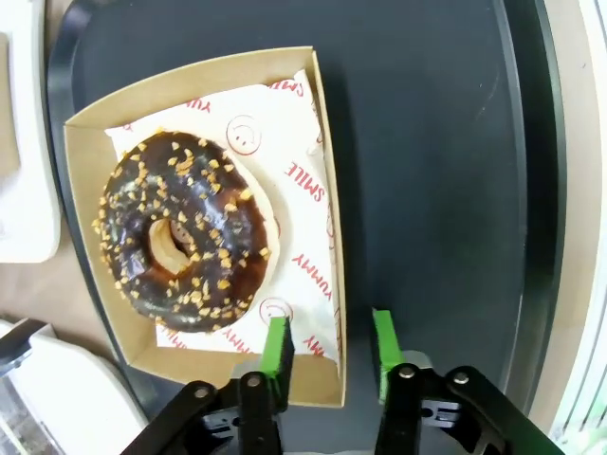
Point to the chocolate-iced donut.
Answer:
[181, 243]

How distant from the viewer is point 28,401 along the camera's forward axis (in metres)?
0.340

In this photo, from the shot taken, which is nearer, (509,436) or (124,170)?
(509,436)

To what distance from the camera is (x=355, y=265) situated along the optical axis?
157 millimetres

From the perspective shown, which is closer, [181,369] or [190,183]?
[190,183]

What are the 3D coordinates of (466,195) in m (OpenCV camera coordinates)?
(0.069, -0.016, 0.134)

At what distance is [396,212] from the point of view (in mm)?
145

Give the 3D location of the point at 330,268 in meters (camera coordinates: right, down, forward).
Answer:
(0.012, 0.016, 0.149)

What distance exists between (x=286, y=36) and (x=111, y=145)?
10.1 cm

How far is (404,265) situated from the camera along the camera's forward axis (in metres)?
0.150

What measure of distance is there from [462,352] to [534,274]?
0.054m

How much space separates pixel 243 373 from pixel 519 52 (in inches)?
6.45

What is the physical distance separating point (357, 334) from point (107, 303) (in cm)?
13.0

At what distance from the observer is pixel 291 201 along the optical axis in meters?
0.143

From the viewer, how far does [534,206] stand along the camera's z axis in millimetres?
123

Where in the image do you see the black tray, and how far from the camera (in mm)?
(427, 143), 132 mm

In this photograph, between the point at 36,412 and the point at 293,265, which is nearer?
the point at 293,265

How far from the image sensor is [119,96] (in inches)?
4.76

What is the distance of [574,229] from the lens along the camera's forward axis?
0.119 metres
